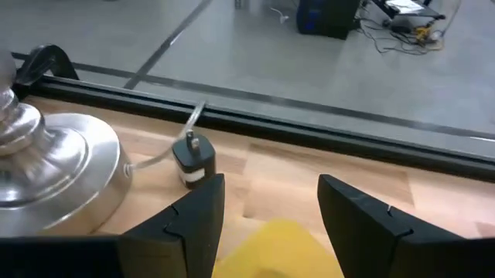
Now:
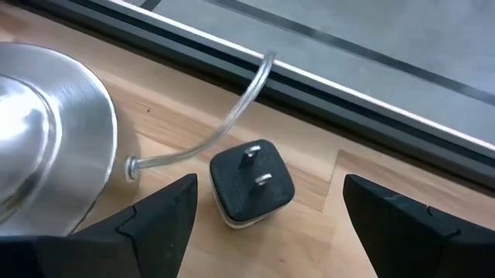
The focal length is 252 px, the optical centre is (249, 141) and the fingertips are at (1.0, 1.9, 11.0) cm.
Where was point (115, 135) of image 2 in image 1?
[118, 152]
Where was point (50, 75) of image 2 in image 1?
[86, 125]
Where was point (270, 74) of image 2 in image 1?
[203, 109]
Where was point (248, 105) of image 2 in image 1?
[192, 126]
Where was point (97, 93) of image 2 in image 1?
[110, 132]
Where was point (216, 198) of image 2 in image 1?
[177, 165]
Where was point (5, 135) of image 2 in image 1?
[62, 154]
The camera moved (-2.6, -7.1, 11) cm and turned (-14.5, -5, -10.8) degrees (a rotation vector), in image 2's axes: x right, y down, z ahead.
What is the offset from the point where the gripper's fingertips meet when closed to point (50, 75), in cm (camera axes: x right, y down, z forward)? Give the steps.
Same point in image 1: (86, 125)
Lens distortion: small
Corrected for the turn = (86, 125) rotated by (14.5, 5, 10.8) degrees = (118, 32)
Disparity in x = 118 - 50 = 68 px
Pixels from centre = 118 - 249 = -131 px
Depth = (focal length · move right - pixels from centre · move ahead) / disparity = (252 · (-2.6) - (-131) · 11) / 68 = (-655.2 - (-1441)) / 68 = 785.8 / 68 = 11.6 cm
Right of the camera = (x - centre x) · depth / focal length = (50 - 249) · 11.6 / 252 = -9.2 cm
Down from the camera = (y - centre y) · depth / focal length = (75 - 141) · 11.6 / 252 = -3.0 cm
Offset = (right, down, depth) - fingertips = (-9.2, -3.0, 11.6) - (1.0, 1.9, 11.0) = (-10.2, -4.9, 0.6) cm
Would closing now pinch that exact spot? no
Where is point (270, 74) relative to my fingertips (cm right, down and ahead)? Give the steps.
Same point in image 1: (203, 109)
Lens distortion: small
Corrected for the turn = (203, 109) rotated by (14.5, 5, 10.8) degrees = (236, 35)
Disparity in y = 35 - 74 = -39 px
Pixels from centre = 35 - 141 = -106 px
Depth = (focal length · move down - pixels from centre · move ahead) / disparity = (252 · (-7.1) - (-106) · 11) / (-39) = (-1789.2 - (-1166)) / (-39) = -623.2 / (-39) = 16.0 cm
Right of the camera = (x - centre x) · depth / focal length = (270 - 249) · 16.0 / 252 = 1.3 cm
Down from the camera = (y - centre y) · depth / focal length = (74 - 141) · 16.0 / 252 = -4.3 cm
Offset = (right, down, depth) - fingertips = (1.3, -4.3, 16.0) - (1.0, 1.9, 11.0) = (0.3, -6.2, 5.0) cm
Would closing now pinch that exact spot? no
